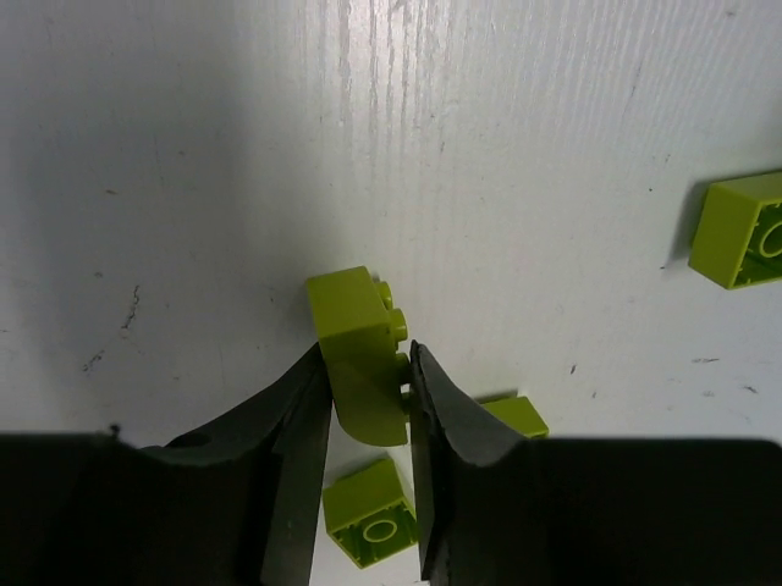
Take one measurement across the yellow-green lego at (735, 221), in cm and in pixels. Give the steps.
Real size ≈ 3.6 cm
Endpoints: (735, 180), (735, 287)
Size in pixels = 287 − 180 = 107 px
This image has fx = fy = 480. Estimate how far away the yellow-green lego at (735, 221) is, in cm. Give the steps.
Distance from the camera = focal length × real size ÷ size in pixels = 480 × 3.6 ÷ 107 = 16.1 cm
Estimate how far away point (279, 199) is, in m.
0.132
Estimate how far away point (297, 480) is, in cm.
8.7
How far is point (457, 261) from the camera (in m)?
0.155
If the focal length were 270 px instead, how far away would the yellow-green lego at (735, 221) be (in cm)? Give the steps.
Distance from the camera = focal length × real size ÷ size in pixels = 270 × 3.6 ÷ 107 = 9.1 cm
